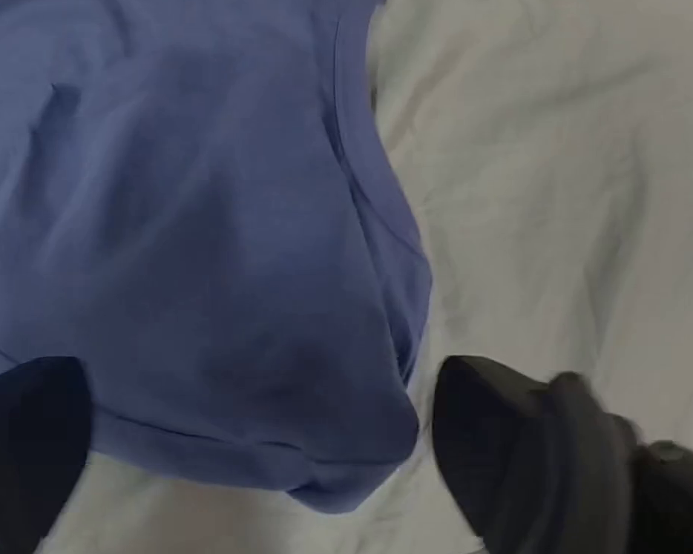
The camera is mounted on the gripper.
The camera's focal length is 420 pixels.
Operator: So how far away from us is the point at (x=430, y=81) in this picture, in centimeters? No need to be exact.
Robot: 22 centimeters.
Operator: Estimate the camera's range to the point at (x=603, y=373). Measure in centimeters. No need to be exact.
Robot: 17 centimeters.
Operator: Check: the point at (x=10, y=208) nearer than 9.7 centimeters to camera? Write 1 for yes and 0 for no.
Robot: 0
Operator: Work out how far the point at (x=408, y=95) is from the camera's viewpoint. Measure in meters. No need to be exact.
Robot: 0.21 meters.
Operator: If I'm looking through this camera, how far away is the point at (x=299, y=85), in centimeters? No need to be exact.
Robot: 21 centimeters.
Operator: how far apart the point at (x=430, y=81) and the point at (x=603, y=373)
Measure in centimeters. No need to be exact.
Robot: 17 centimeters.
